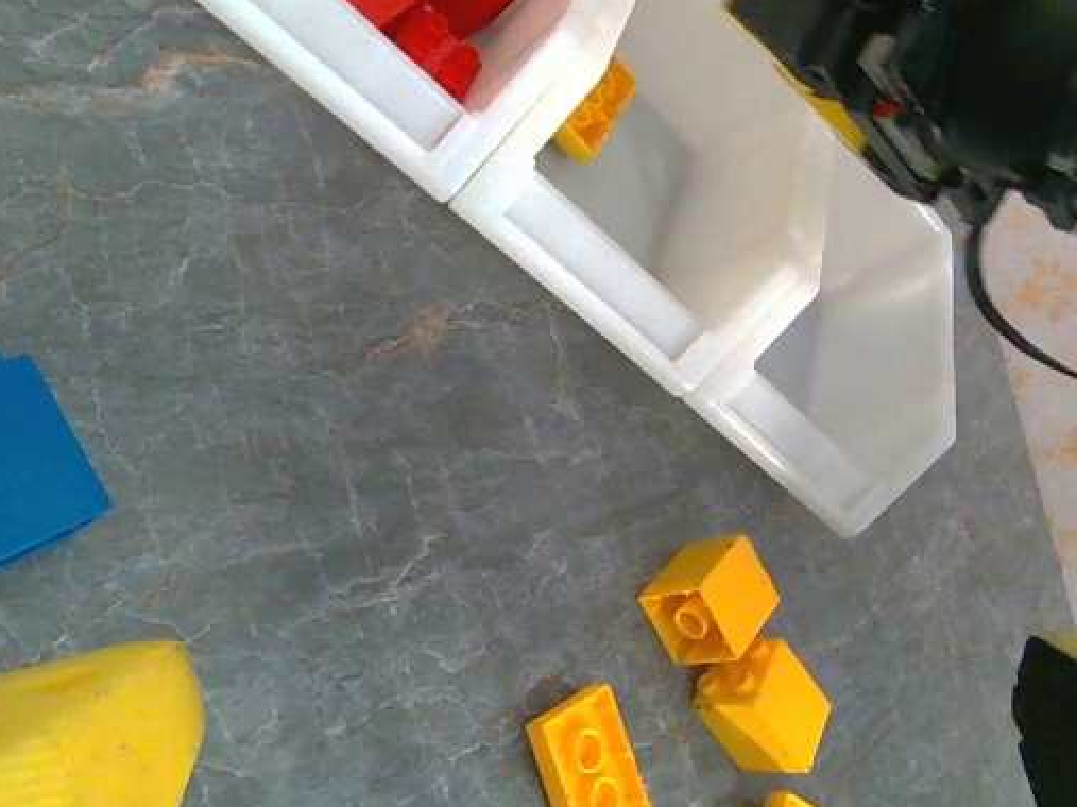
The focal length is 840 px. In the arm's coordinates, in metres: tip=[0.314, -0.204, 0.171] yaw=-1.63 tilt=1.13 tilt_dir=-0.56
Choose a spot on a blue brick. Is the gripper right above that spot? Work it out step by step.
Blue brick: at (9, 476)
Spot straight below the gripper: (133, 735)
Offset right in the picture ≈ -0.045 m
Offset up in the picture ≈ 0.046 m
Picture right, in the arm's axes = (cos(yaw), sin(yaw)) = (cos(-1.63), sin(-1.63)) = (-0.059, -0.998)
Picture up, in the arm's axes = (-sin(yaw), cos(yaw)) = (0.998, -0.059)
Move = offset right × picture right + offset up × picture up = -0.045 × (-0.059, -0.998) + 0.046 × (0.998, -0.059) = (0.049, 0.042) m
Target = tip + move = (0.314, -0.204) + (0.049, 0.042) = (0.363, -0.162) m
Length of the move = √(0.049² + 0.042²) = 0.065 m
Lined up (within 0.02 m)? 0.065 ≥ 0.02, so no
